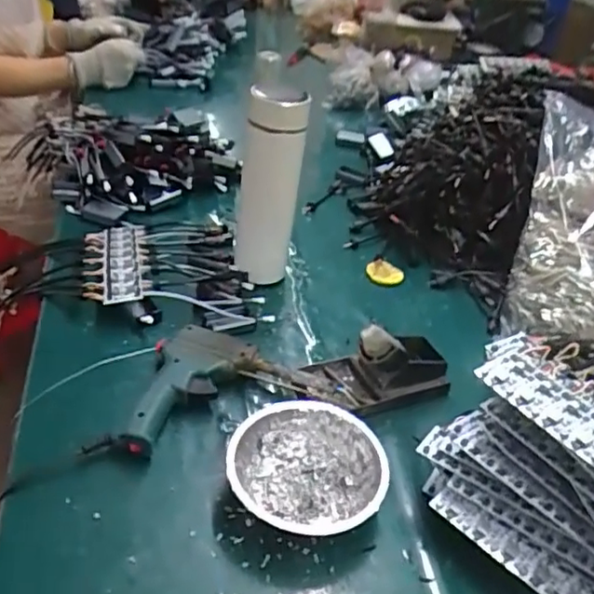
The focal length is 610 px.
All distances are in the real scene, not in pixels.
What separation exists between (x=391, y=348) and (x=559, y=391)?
0.557ft

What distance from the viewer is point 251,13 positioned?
51.24 inches

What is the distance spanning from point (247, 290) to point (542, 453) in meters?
0.37

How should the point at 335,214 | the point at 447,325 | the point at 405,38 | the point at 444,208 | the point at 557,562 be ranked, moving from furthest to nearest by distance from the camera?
the point at 405,38, the point at 335,214, the point at 444,208, the point at 447,325, the point at 557,562

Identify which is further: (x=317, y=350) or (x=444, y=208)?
(x=444, y=208)

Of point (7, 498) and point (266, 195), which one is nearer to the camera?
point (7, 498)

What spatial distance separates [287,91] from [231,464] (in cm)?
36.8

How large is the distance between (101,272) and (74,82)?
0.57m

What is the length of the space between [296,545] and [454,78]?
1091 millimetres

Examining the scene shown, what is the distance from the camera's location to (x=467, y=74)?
1.29 meters

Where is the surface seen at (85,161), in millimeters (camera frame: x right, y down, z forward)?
(-272, -174, 787)

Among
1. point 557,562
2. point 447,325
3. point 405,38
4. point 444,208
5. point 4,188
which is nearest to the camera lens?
point 557,562

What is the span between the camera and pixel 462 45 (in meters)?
1.46

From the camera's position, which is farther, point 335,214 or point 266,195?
point 335,214

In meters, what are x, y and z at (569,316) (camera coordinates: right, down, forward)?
(0.293, 0.021, 0.658)

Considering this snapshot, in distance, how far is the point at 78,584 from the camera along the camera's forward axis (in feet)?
1.42

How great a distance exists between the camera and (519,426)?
457 millimetres

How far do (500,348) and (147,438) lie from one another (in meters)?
0.30

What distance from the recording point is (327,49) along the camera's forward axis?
4.632 feet

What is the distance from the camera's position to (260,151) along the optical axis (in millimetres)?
681

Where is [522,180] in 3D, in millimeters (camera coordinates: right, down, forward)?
(278, -144, 755)

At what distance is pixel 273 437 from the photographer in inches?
21.10

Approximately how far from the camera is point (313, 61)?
1.32 meters
